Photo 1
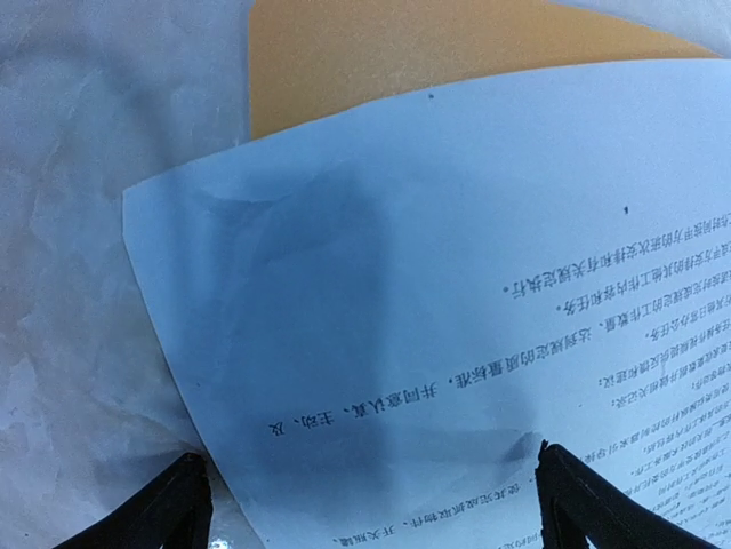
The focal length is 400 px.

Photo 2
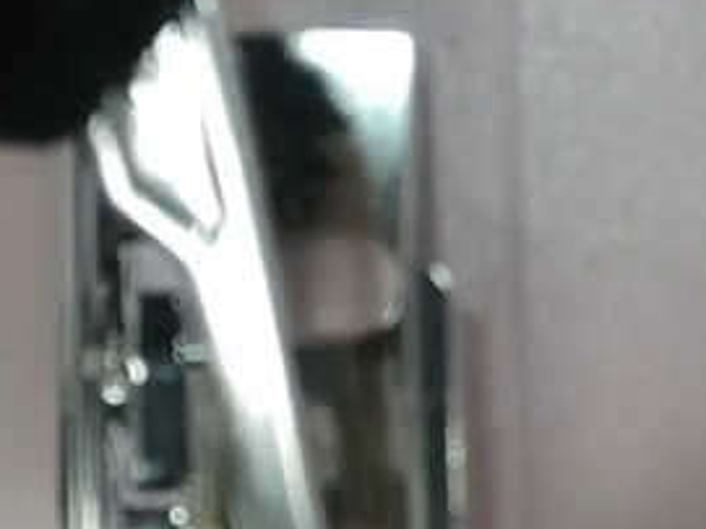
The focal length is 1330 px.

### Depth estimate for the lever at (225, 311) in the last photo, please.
The picture puts the lever at (225, 311) in the last photo at a depth of 9.7 cm.

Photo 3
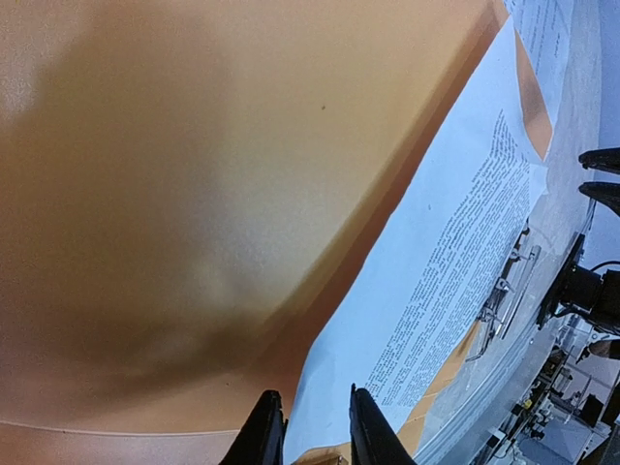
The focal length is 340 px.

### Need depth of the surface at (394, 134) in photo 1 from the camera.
The surface at (394, 134) in photo 1 is at a depth of 8.7 cm.

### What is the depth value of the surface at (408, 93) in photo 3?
The depth of the surface at (408, 93) in photo 3 is 10.9 cm.

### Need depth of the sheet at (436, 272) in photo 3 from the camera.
The sheet at (436, 272) in photo 3 has a depth from the camera of 15.5 cm.

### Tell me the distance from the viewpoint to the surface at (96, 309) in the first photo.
The surface at (96, 309) in the first photo lies at roughly 8.6 cm from the camera.

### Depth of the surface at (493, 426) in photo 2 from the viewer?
The surface at (493, 426) in photo 2 is at a depth of 9.6 cm.

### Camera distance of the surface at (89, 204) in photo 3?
The camera is separated from the surface at (89, 204) in photo 3 by 6.4 cm.

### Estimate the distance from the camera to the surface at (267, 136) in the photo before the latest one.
The depth of the surface at (267, 136) in the photo before the latest one is 10.0 cm.

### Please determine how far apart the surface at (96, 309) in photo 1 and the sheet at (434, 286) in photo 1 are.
In the real scene, the surface at (96, 309) in photo 1 and the sheet at (434, 286) in photo 1 are separated by 8.4 cm, point to point.

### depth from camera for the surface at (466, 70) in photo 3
Seen from the camera, the surface at (466, 70) in photo 3 lies at a depth of 12.6 cm.

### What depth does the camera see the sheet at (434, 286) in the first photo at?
Looking through the camera, the sheet at (434, 286) in the first photo is about 9.4 cm away.

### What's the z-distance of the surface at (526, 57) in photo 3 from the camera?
Seen from the camera, the surface at (526, 57) in photo 3 lies at a depth of 16.2 cm.

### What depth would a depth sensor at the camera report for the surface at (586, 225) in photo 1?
Along the camera's viewing axis, the surface at (586, 225) in photo 1 is 9.5 cm out.

